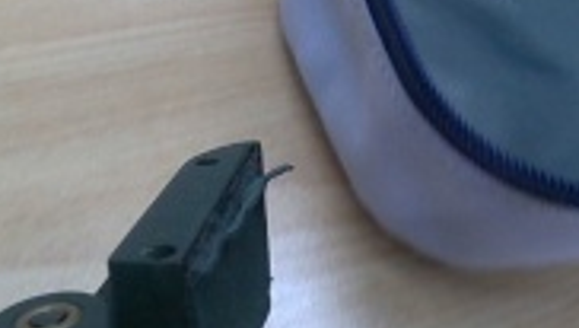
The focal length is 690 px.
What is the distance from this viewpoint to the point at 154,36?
0.573 feet

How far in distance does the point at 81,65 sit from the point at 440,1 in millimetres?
91

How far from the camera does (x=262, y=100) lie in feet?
0.558

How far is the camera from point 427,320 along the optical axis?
147 millimetres

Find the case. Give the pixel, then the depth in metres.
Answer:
(411, 167), 0.134 metres

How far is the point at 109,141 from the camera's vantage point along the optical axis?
159mm

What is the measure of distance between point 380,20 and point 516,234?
0.049m

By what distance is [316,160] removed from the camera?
0.164 m

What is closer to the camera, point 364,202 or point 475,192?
point 475,192

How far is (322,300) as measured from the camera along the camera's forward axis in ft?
0.481

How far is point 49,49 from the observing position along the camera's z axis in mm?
169

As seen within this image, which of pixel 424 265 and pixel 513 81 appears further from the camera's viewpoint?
pixel 513 81

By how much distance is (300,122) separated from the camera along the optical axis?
6.63 inches

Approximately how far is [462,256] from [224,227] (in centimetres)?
7.4

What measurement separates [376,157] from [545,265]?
0.170 ft

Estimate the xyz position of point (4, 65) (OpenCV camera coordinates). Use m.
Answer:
(-0.061, -0.021, 0.166)

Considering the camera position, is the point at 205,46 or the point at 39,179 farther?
the point at 205,46

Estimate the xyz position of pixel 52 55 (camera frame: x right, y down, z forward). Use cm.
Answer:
(-5.2, -2.4, 16.8)
